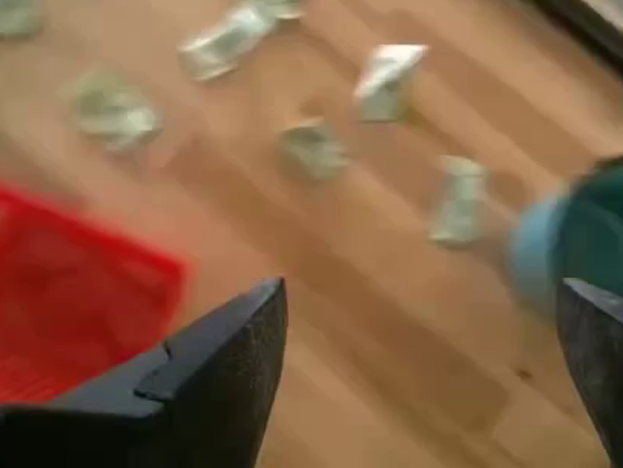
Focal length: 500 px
| the red basket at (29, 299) sideways distance from gripper | Left: 237 millimetres. |
| the red basket approach depth from the gripper tips | 181 millimetres. |
| Image vertical correction to aim the fingers at the red basket | Down. |
